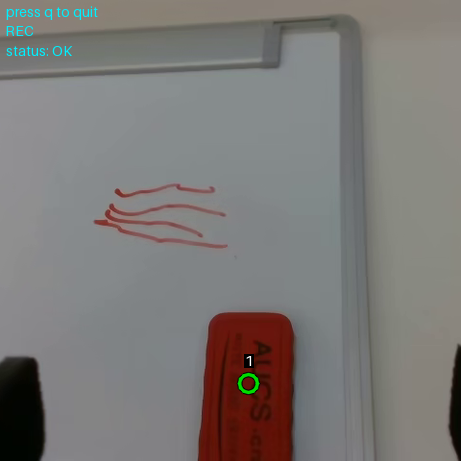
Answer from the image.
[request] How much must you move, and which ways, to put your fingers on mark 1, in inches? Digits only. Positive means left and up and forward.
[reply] (-0.6, -6.5, +8.4)
